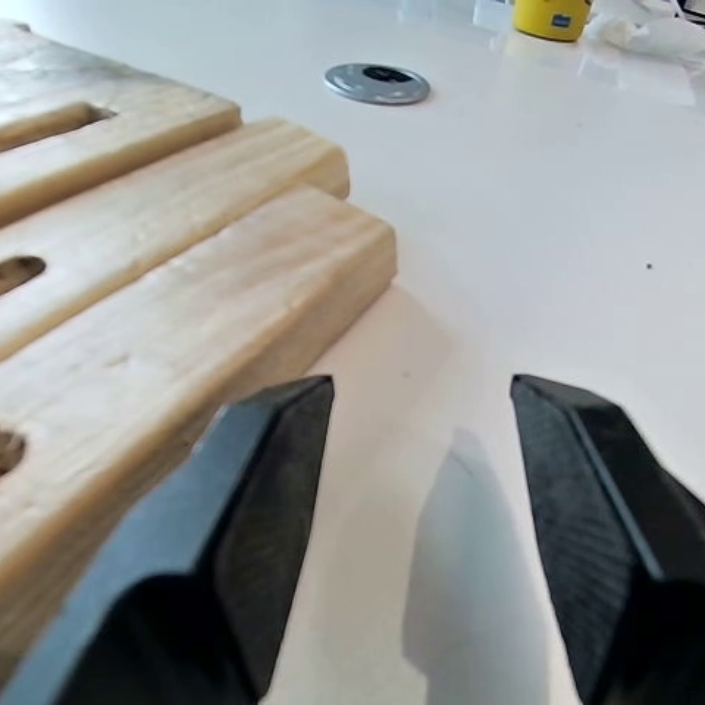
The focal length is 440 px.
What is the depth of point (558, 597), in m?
0.074
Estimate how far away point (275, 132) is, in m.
0.151
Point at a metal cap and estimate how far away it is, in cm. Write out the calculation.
Position in the image: (376, 81)
Opposite edges: (324, 79), (431, 90)
Apparent size = sqrt((431 - 324)^2 + (90 - 79)^2) = 108 px
Real size ≈ 6.0 cm
Depth = focal length * real size / apparent size = 440 * 6.0 / 108 = 24.4 cm
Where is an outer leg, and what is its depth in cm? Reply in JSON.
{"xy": [184, 323], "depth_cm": 9.2}
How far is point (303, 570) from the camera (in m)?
0.083
